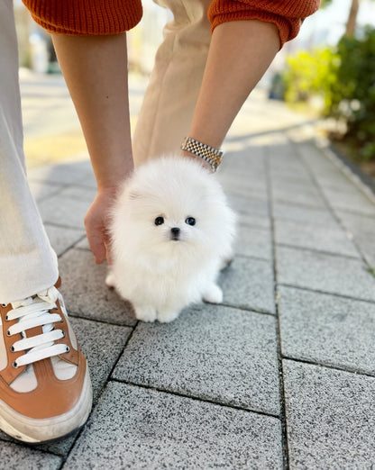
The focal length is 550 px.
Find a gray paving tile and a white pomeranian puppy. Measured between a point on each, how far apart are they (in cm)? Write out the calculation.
Gray paving tile: at (208, 357), depth ≈ 70.0 cm
White pomeranian puppy: at (169, 239), depth ≈ 68.2 cm
Gap across the image ≈ 16.0 cm
Depth gap = 70.0 - 68.2 = 1.8 cm
Distance = √(gap across the image² + depth gap²) = √(16.0² + 1.8²) = 16.1 cm
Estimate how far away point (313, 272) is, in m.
0.980
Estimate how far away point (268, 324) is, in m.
0.788
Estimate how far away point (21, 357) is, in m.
0.595
